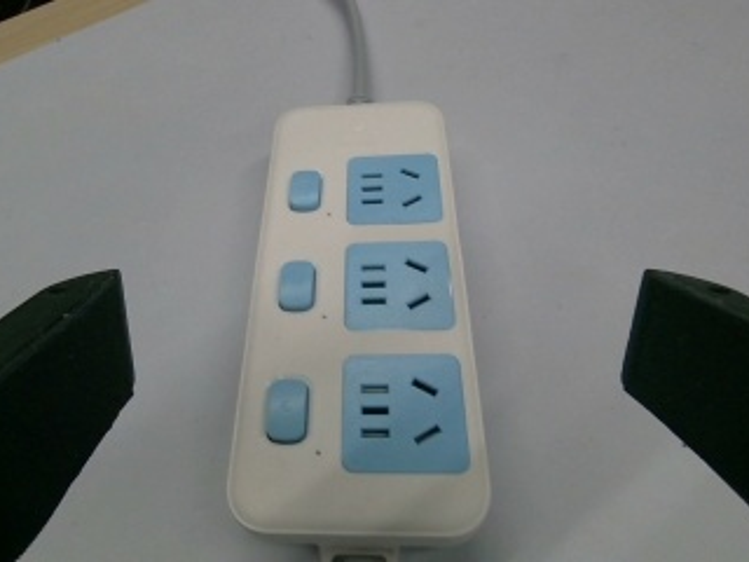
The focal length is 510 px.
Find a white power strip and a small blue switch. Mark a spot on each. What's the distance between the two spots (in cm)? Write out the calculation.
White power strip: at (366, 329), depth ≈ 15.8 cm
Small blue switch: at (291, 410), depth ≈ 14.5 cm
Gap across the image ≈ 3.1 cm
Depth gap = 15.8 − 14.5 = 1.3 cm
Total distance = √(gap across the image² + depth gap²) = √(3.1² + 1.3²) = 3.4 cm
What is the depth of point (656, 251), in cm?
19.7
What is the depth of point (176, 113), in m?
0.269
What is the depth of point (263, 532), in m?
0.131
